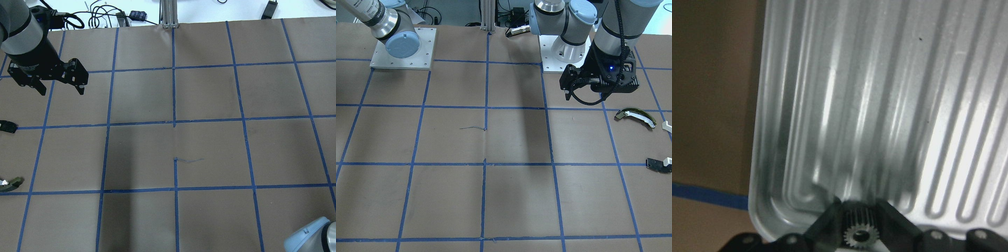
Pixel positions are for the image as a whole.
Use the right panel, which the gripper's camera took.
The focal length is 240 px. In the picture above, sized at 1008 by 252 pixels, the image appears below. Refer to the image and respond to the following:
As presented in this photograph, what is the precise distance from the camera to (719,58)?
0.427 ft

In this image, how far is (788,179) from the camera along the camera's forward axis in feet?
0.463

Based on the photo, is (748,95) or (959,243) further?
(748,95)

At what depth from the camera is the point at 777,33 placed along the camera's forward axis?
0.124m

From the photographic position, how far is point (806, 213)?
145 millimetres

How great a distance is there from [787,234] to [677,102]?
0.316ft

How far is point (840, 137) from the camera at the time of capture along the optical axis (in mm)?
137

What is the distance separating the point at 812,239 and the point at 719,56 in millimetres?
104

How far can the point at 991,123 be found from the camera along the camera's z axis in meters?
0.141

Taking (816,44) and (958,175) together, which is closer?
(816,44)

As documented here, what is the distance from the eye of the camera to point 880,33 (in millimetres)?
128

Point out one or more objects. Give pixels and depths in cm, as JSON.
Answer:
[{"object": "bearing gear", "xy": [856, 231], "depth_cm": 13.3}, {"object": "ribbed metal tray", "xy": [882, 104], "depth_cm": 13.6}]

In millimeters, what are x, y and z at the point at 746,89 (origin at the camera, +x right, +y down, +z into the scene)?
(-52, -20, 134)

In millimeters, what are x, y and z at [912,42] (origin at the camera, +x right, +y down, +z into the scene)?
(38, -44, 129)

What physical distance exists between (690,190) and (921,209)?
141 mm

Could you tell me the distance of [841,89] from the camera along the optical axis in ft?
0.431

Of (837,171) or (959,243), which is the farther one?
(837,171)

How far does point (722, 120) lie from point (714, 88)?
18mm
